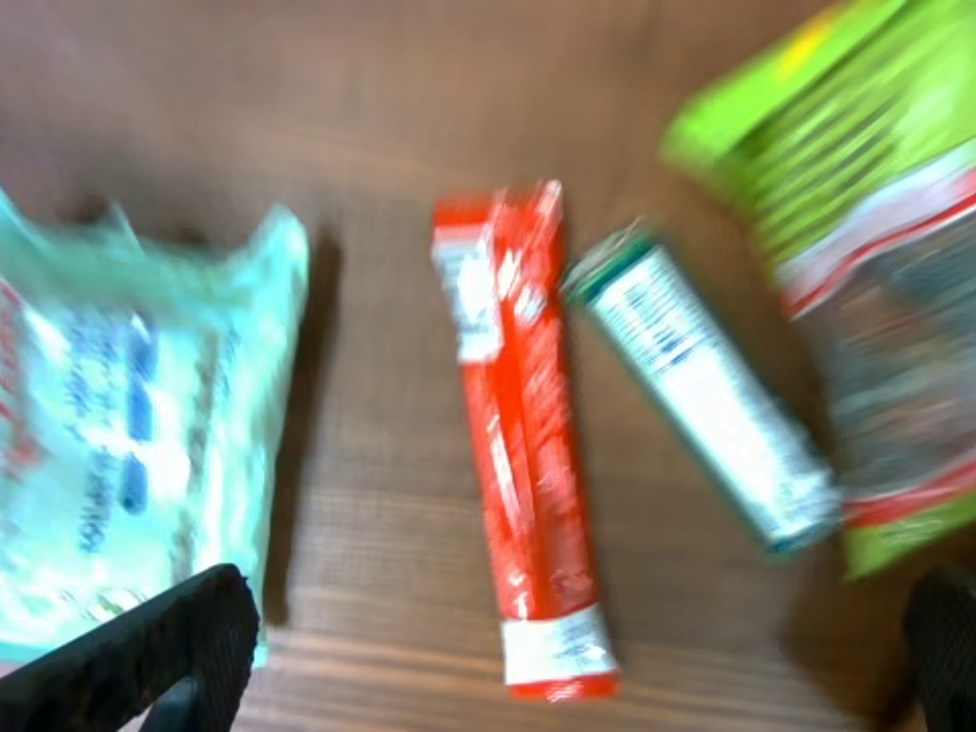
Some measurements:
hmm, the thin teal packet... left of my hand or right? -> left
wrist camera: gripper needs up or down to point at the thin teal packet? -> up
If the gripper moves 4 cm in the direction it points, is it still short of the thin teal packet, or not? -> yes
